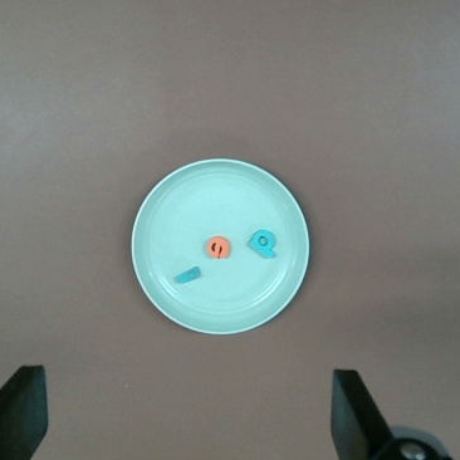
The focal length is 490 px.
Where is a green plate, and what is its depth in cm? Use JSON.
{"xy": [213, 197], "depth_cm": 55.9}
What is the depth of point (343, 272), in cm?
56.9
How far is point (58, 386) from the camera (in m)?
0.59
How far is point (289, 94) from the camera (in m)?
0.55
